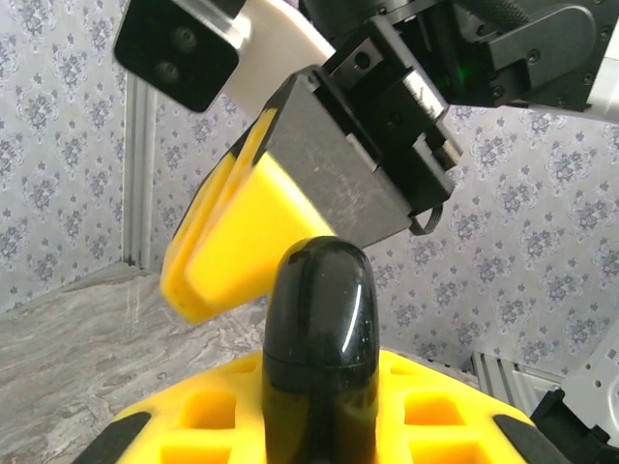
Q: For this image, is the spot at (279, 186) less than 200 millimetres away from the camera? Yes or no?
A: Yes.
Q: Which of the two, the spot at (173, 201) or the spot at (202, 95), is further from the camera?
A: The spot at (173, 201).
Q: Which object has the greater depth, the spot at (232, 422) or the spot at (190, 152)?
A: The spot at (190, 152).
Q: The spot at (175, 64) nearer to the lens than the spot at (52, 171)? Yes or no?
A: Yes.
